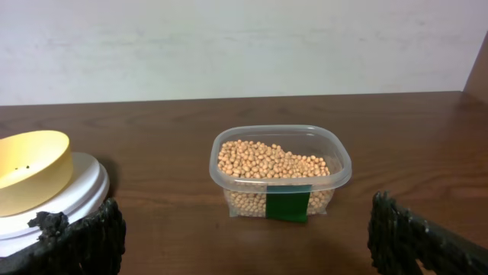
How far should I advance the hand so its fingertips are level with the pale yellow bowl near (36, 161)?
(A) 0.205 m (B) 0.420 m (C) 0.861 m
A
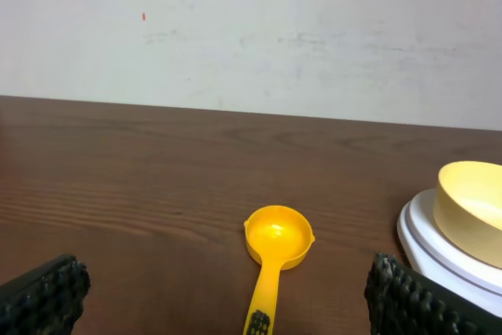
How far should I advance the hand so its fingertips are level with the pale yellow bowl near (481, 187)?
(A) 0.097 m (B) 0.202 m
B
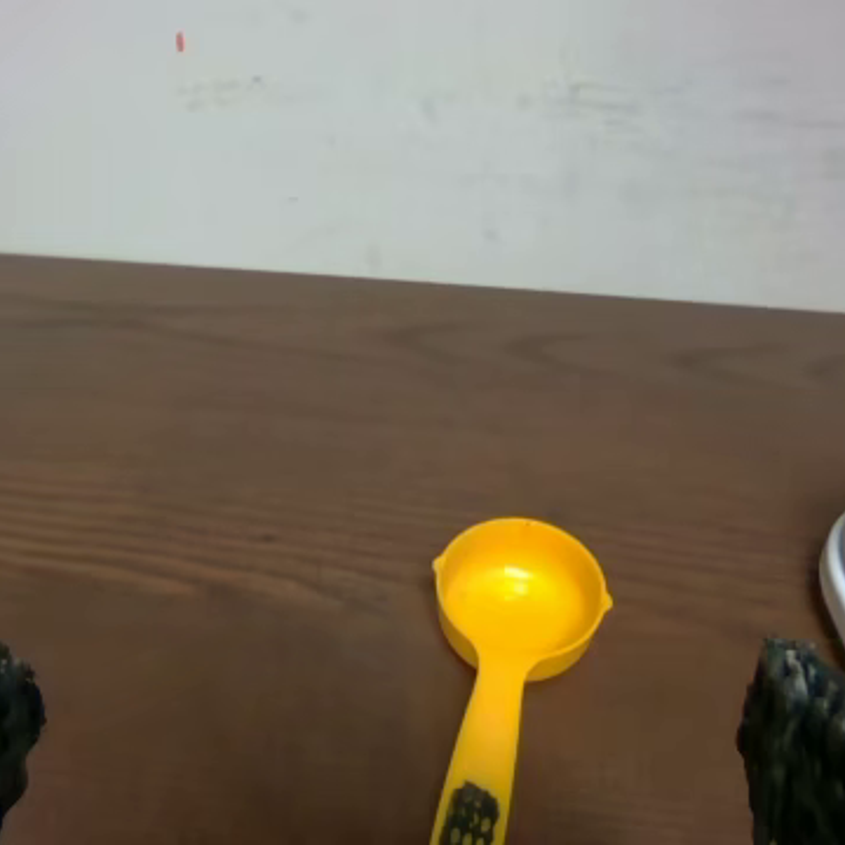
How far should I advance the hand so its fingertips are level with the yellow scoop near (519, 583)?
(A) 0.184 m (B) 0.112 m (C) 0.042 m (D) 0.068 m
A
